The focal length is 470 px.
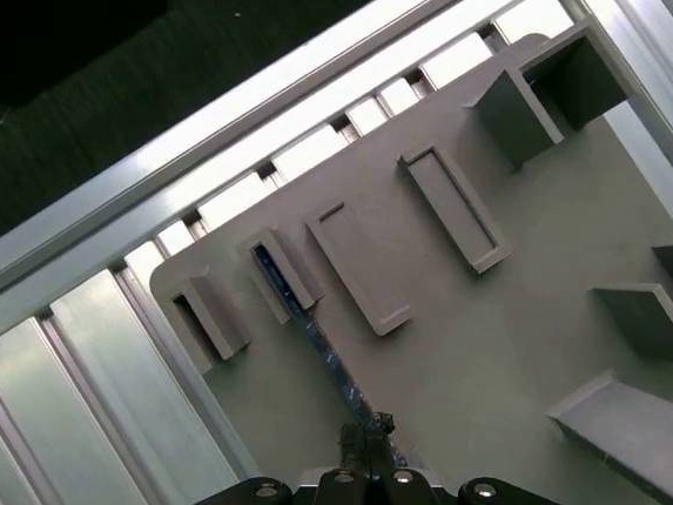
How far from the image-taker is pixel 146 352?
0.671 ft

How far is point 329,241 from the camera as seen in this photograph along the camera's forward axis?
0.621ft

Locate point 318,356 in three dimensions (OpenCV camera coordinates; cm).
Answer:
(-0.8, 4.5, 20.0)

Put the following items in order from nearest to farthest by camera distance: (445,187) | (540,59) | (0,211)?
(540,59), (445,187), (0,211)

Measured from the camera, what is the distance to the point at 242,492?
104mm

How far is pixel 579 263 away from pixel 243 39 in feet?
3.395

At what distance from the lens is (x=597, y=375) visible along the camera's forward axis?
0.198 metres

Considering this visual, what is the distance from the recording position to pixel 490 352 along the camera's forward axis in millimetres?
199

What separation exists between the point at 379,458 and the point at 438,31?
0.181 metres

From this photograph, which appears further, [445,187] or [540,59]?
[445,187]

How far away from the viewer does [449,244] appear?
200 mm

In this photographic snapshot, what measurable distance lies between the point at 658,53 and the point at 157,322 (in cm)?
25.7

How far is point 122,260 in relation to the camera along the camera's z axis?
20.8cm

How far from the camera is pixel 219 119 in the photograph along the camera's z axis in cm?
20.8

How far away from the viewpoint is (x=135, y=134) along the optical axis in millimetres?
1045

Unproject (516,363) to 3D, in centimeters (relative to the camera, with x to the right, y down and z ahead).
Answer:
(7.7, 4.7, 19.9)

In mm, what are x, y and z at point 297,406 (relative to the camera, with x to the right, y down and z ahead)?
(-17, 66, 199)

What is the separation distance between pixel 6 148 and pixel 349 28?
114.5 centimetres

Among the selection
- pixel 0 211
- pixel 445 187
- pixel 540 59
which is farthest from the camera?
pixel 0 211

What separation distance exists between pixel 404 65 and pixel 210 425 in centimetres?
18.3

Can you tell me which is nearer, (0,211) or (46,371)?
(46,371)

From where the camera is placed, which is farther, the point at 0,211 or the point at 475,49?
the point at 0,211

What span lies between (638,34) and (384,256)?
0.156 metres
